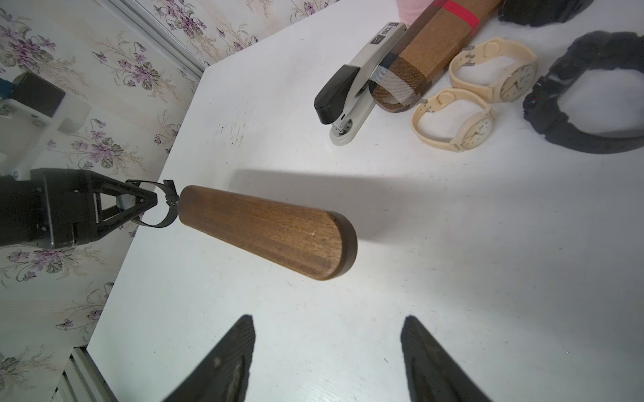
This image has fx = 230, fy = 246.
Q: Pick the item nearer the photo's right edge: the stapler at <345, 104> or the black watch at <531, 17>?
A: The black watch.
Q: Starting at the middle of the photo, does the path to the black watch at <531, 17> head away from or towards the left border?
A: Away from.
